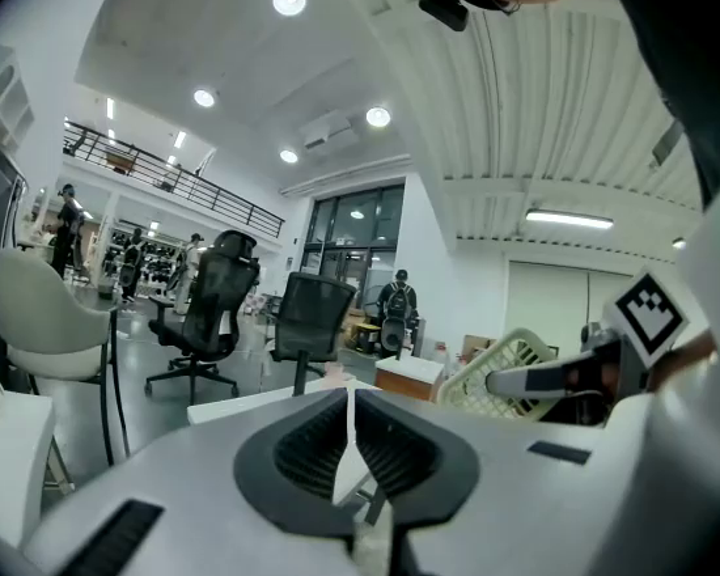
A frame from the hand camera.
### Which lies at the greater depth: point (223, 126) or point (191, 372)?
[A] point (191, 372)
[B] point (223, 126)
B

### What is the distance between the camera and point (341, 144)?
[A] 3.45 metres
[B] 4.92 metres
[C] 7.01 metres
B

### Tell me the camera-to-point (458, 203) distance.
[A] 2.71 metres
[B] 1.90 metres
A

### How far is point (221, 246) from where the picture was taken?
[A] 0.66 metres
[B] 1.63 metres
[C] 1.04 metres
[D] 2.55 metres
C

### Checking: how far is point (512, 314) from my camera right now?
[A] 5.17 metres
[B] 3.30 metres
B

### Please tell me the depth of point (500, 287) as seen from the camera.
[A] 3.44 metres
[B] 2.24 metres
A

